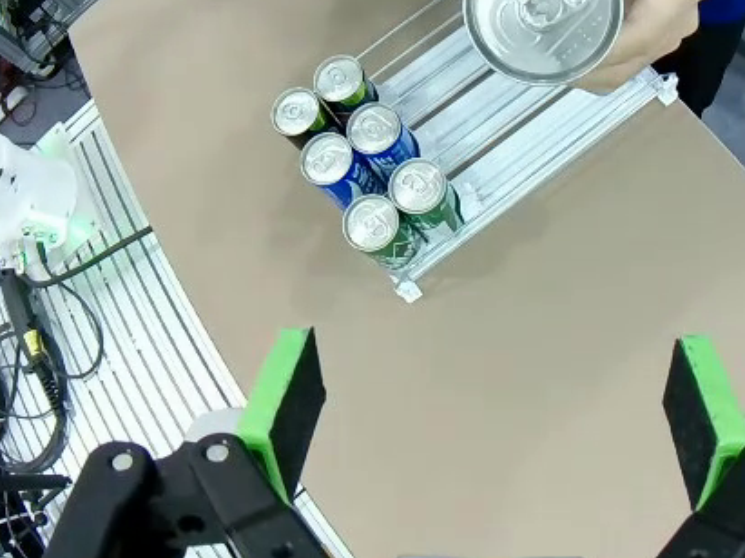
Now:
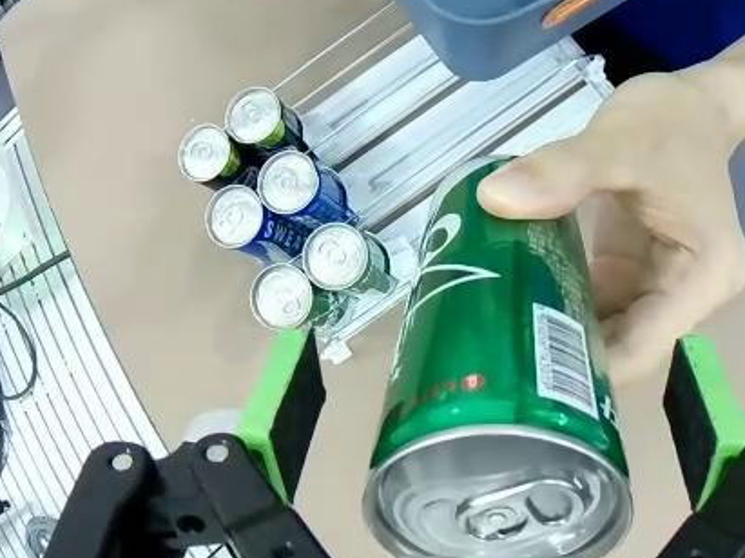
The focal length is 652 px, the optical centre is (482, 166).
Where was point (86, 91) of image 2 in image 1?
[163, 81]
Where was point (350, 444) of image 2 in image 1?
[421, 378]
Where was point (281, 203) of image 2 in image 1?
[368, 146]
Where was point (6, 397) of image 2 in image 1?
[70, 377]
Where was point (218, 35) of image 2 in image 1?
[289, 28]
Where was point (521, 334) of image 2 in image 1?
moved
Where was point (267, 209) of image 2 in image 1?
[356, 151]
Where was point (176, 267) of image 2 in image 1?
[256, 229]
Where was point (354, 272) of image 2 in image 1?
[434, 199]
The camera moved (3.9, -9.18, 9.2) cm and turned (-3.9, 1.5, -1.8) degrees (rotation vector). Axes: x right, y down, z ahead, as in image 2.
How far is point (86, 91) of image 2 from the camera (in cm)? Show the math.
In image 1: (163, 81)
Lens distortion: too large to triangulate
Depth ≈ 70.4 cm
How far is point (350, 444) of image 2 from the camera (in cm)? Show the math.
In image 1: (421, 378)
Lens distortion: too large to triangulate
Depth ≈ 57.8 cm
